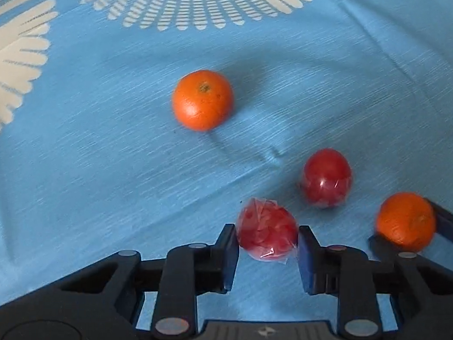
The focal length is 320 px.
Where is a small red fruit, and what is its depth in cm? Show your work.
Position in the image: (327, 175)
Edges: (316, 205), (337, 151)
Size in pixels = sqrt((337 - 316)^2 + (205 - 151)^2) = 58 px
Real size ≈ 3.2 cm
Depth = focal length * real size / size in pixels = 320 * 3.2 / 58 = 17.7 cm
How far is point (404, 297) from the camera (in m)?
0.077
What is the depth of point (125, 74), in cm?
21.2
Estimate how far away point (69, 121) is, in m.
0.192
